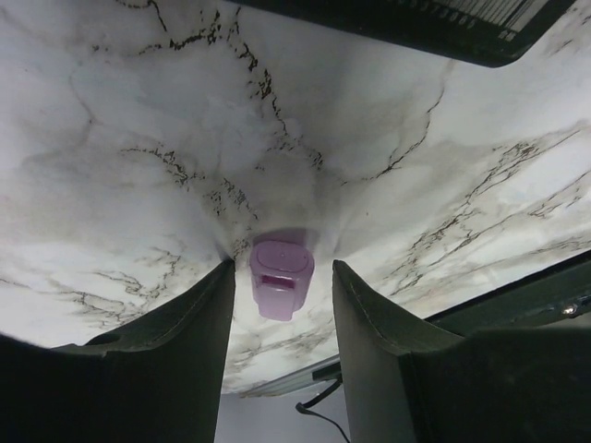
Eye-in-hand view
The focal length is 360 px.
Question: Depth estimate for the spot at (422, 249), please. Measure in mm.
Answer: roughly 158 millimeters

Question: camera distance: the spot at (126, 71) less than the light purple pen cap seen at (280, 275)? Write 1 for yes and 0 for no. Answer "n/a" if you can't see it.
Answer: 1

